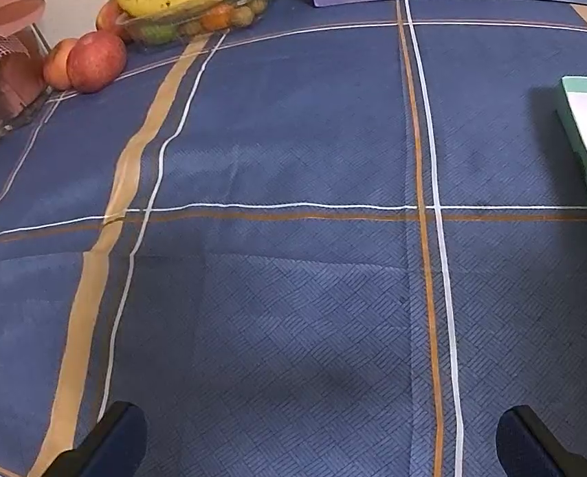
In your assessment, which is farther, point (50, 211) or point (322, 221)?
point (50, 211)

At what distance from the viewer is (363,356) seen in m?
0.21

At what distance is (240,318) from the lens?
0.24 m

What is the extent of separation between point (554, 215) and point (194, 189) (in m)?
0.25

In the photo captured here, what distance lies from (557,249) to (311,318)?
0.502 feet

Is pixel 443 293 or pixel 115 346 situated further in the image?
pixel 115 346

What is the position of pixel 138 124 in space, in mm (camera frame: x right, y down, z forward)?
(-151, -113, 382)

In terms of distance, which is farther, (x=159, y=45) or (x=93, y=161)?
(x=159, y=45)

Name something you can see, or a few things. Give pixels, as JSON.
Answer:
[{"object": "clear fruit box", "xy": [192, 23]}]

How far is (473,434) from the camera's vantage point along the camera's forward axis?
6.95 inches

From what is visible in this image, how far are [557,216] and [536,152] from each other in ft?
0.18

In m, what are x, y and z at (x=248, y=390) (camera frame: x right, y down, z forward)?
(-0.025, 0.083, 0.219)

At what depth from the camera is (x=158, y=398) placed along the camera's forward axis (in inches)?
9.02

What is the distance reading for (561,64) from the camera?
0.29 metres

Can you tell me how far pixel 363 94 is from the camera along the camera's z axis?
1.051ft

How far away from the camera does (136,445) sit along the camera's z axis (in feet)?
0.30

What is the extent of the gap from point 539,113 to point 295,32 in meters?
0.25

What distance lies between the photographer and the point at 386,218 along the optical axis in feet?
0.84
